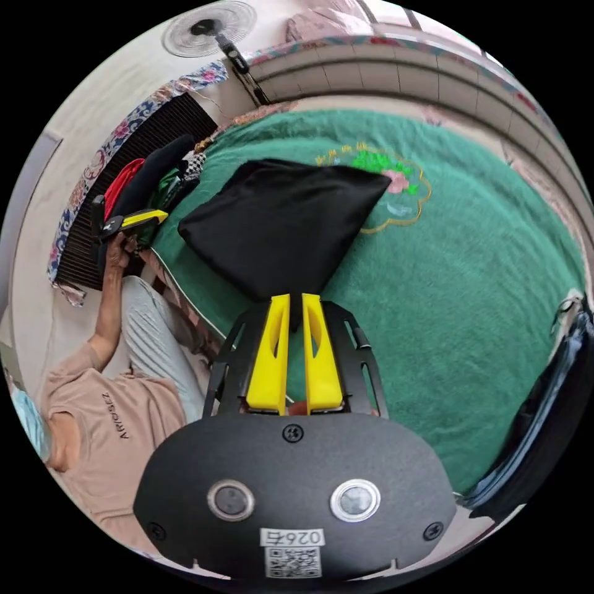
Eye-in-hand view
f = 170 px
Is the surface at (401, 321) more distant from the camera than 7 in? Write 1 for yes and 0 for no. 1
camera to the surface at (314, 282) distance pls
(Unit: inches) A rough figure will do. 11
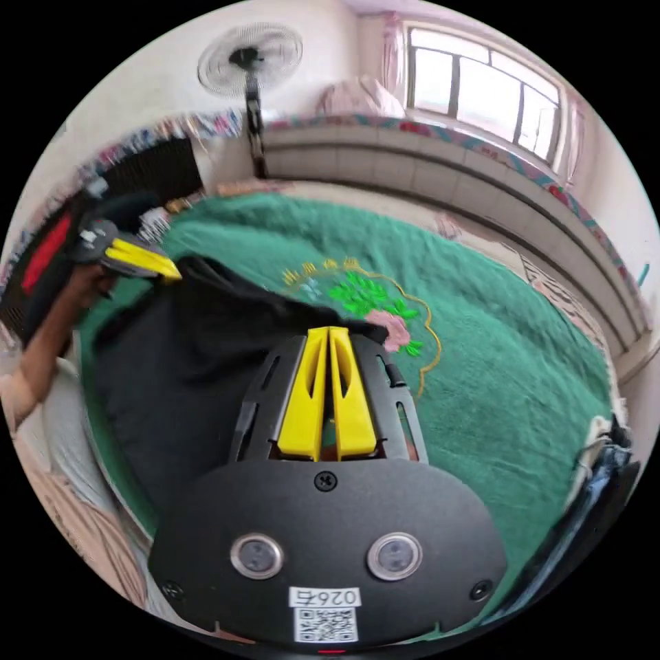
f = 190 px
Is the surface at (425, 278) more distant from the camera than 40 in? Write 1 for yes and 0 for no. 0
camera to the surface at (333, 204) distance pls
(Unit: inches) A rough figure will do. 22
